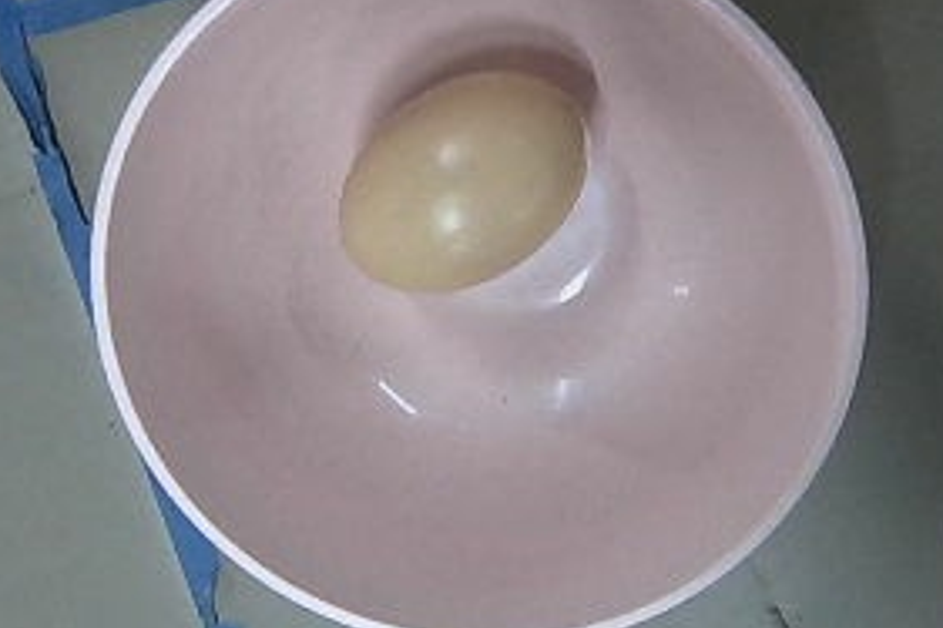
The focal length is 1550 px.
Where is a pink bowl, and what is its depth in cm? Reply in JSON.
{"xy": [518, 461], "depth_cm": 35.6}
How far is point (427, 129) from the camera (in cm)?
32.2
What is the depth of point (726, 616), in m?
0.391
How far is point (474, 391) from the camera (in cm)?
36.4
